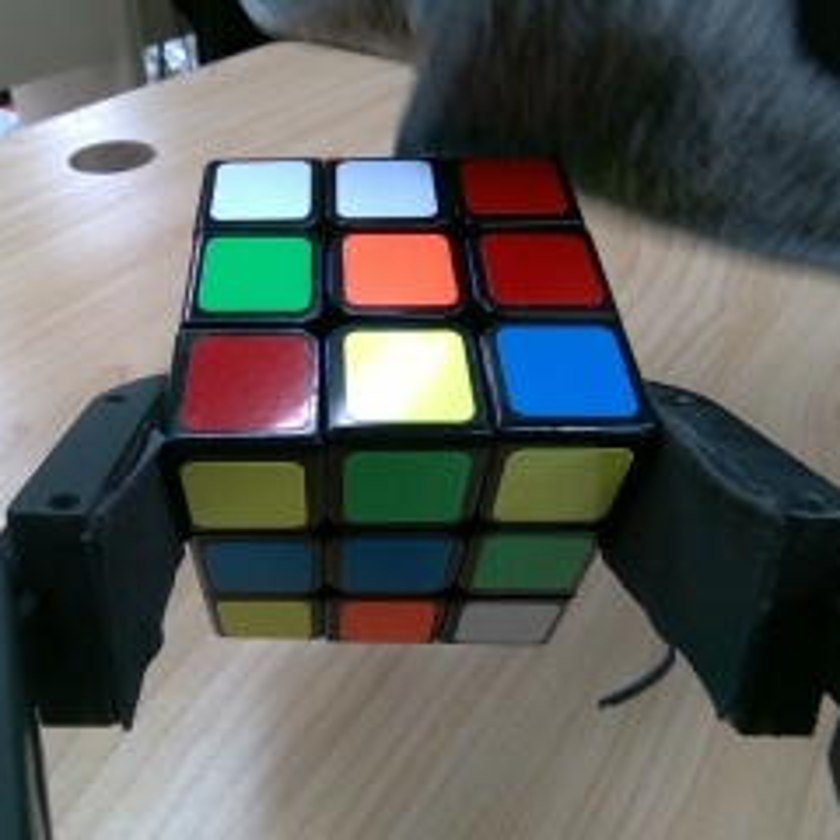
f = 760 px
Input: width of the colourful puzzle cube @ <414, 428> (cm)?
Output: 5.4 centimetres.
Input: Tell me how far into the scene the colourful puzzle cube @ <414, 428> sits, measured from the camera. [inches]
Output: 3.3 inches.
